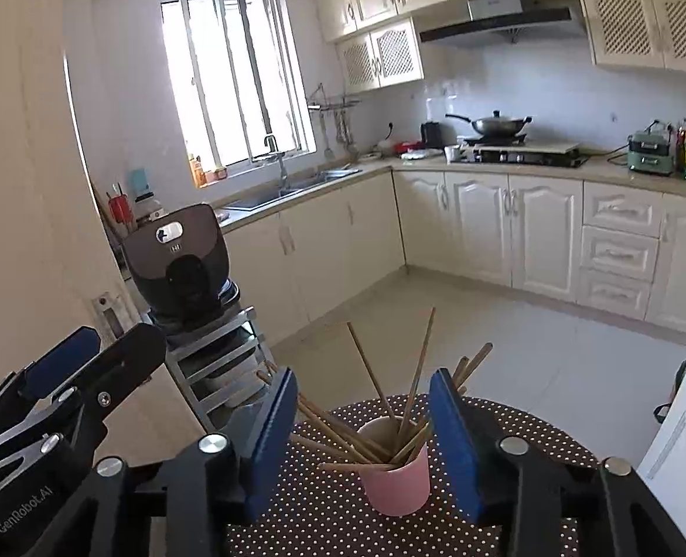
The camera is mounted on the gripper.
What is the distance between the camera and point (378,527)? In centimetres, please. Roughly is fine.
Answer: 35 centimetres
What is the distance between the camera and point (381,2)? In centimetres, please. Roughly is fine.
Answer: 182 centimetres
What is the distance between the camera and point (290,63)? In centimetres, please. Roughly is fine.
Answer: 228 centimetres
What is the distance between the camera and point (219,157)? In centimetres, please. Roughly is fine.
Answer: 216 centimetres
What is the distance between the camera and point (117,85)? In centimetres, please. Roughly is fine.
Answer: 152 centimetres
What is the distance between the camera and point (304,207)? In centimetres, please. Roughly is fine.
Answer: 188 centimetres
